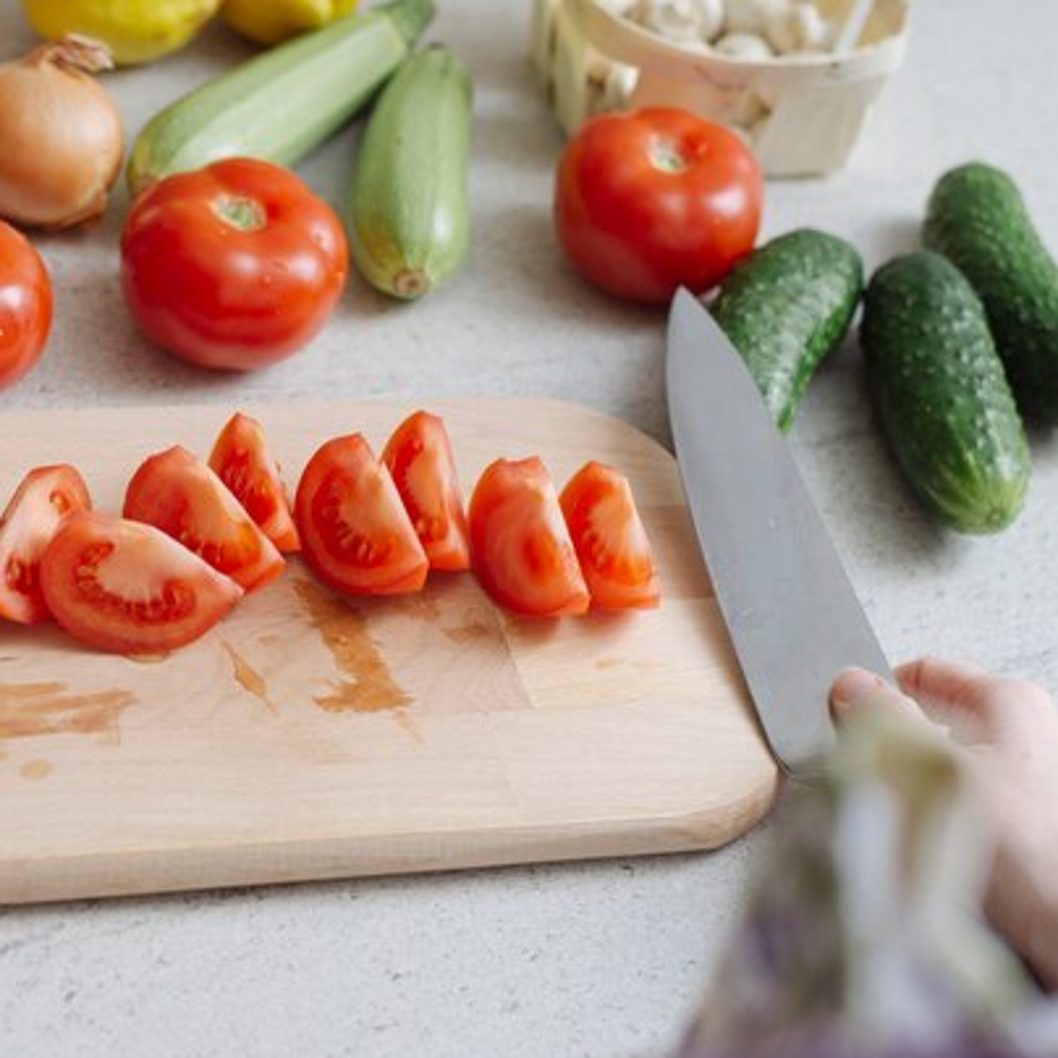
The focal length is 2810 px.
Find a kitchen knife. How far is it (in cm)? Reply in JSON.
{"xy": [763, 540], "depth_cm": 97.1}
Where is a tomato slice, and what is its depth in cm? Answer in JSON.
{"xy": [129, 585], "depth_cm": 91.1}
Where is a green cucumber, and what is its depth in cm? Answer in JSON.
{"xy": [944, 394], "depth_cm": 103.3}
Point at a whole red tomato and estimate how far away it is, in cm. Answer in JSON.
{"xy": [231, 263], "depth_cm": 102.2}
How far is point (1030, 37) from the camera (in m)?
1.344
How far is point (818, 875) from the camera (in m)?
0.536
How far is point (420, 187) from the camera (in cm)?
110.9
